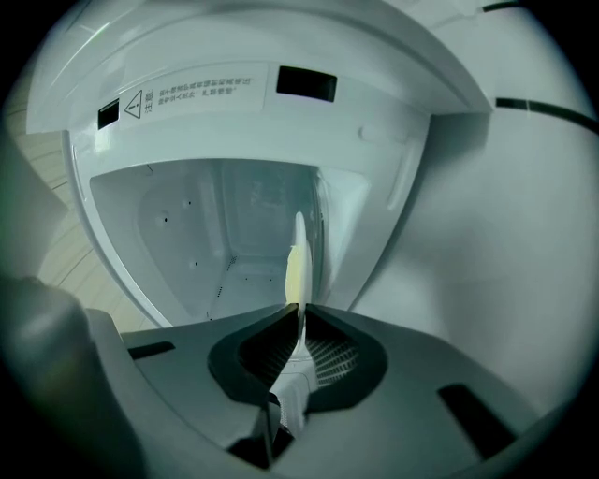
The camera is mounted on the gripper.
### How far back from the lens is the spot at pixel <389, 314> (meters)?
0.104m

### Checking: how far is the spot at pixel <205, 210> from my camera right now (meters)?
0.258m

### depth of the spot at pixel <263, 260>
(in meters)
0.399m

